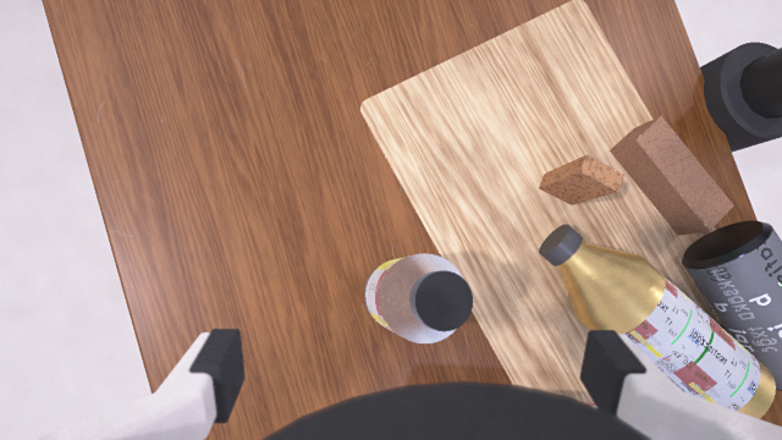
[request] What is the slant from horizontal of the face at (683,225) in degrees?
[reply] 90°.
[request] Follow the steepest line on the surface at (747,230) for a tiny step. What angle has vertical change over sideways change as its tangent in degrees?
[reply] 90°.
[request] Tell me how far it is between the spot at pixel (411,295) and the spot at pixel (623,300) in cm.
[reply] 17 cm.
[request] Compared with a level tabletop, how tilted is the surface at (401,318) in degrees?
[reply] 63°.
